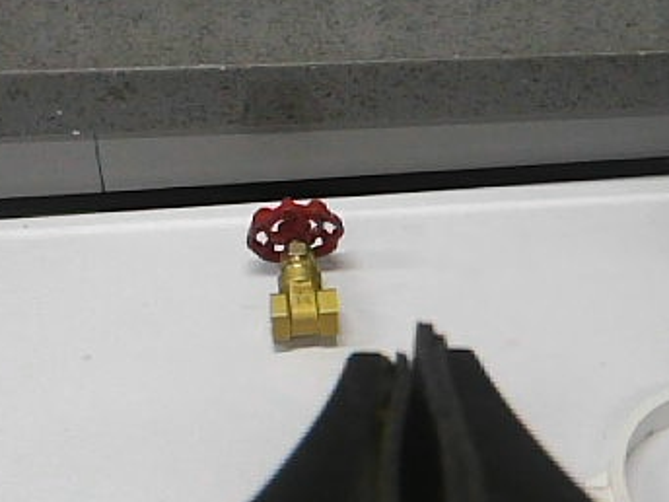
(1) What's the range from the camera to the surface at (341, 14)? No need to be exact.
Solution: 56 centimetres
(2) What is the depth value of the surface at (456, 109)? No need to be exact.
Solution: 54 centimetres
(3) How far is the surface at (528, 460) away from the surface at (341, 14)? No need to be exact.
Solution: 49 centimetres
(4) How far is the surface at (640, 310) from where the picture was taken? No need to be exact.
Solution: 50 centimetres
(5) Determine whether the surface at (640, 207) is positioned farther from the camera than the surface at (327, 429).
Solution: Yep
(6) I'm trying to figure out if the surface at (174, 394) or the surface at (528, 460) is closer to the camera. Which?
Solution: The surface at (528, 460)
